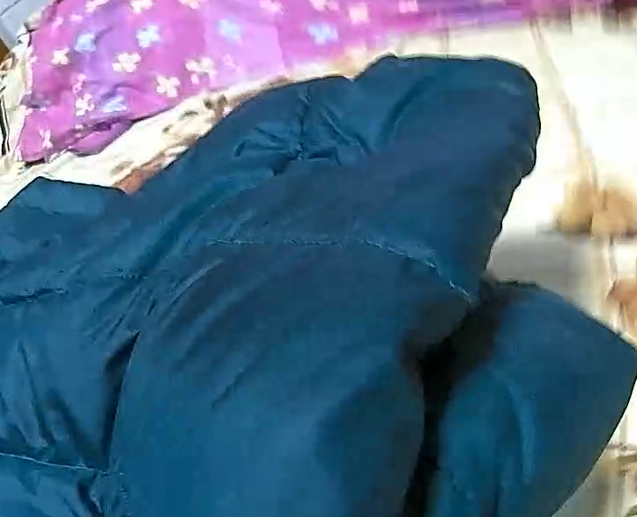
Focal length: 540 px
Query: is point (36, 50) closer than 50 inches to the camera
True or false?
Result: True.
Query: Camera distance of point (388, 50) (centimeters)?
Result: Approximately 62.6 centimeters.
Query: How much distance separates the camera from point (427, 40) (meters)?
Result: Approximately 0.610 meters.
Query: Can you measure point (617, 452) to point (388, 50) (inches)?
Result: Approximately 22.1 inches.
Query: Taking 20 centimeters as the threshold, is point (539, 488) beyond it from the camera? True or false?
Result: False.
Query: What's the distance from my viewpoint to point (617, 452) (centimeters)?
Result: Approximately 16.1 centimeters.
